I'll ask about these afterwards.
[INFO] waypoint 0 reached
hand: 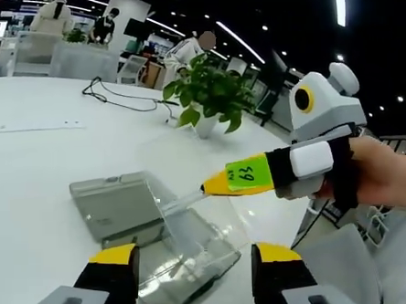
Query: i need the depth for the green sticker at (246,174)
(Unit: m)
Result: Approx. 0.127 m
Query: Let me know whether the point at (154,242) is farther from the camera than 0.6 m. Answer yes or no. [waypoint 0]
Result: No
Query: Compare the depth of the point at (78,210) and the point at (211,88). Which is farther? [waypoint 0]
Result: The point at (211,88)
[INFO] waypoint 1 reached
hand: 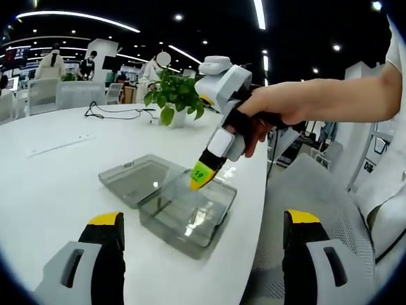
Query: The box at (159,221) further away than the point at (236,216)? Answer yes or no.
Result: No
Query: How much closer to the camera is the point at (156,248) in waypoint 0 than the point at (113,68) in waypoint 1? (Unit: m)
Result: 2.438 m
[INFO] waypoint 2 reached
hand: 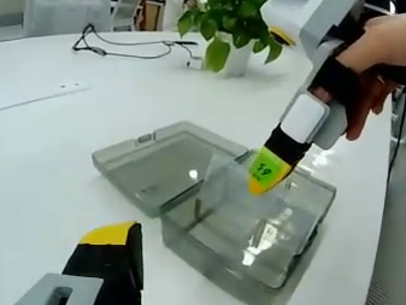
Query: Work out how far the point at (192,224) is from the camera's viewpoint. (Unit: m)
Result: Approx. 0.255 m
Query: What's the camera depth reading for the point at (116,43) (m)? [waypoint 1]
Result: Approx. 3.426 m
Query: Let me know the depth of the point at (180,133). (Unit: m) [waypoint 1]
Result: Approx. 0.699 m
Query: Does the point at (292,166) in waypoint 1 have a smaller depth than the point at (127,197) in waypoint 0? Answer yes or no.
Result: No
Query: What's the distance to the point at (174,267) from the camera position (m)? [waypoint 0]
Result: Approx. 0.235 m
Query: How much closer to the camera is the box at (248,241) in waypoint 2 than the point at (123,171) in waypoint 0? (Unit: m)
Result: 0.135 m
